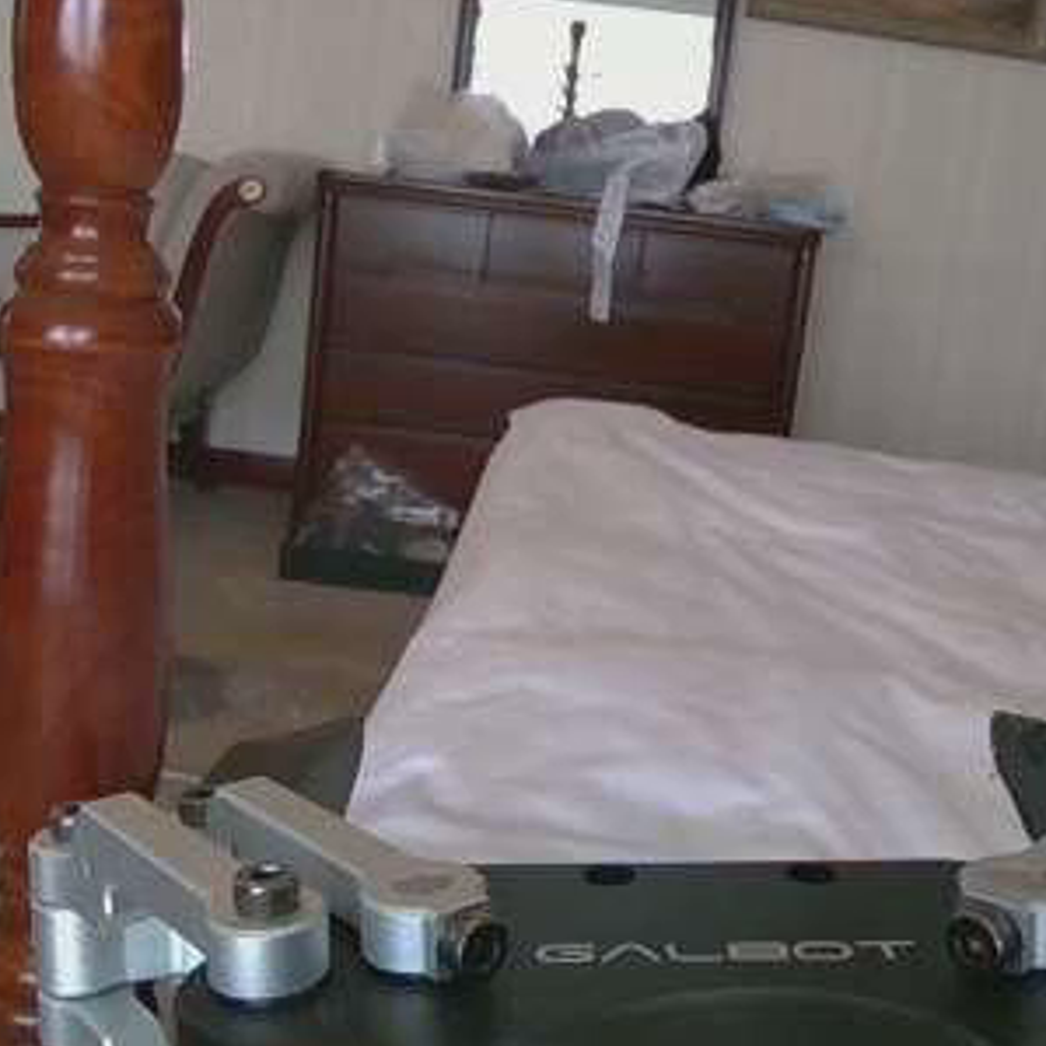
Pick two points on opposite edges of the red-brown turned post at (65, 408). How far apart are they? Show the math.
True size ~ 7.2 cm
Edges: (8, 406), (162, 413)
Apparent size = sqrt((162 - 8)**2 + (413 - 406)**2) = 154 px
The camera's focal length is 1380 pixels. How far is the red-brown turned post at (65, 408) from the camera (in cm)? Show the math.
Distance = focal length * true size / apparent size = 1380 * 7.2 / 154 = 64.5 cm
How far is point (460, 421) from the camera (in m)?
3.265
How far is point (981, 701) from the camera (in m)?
0.865
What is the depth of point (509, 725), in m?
0.760
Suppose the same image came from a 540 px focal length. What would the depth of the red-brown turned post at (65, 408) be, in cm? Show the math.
Distance = focal length * true size / apparent size = 540 * 7.2 / 154 = 25.2 cm
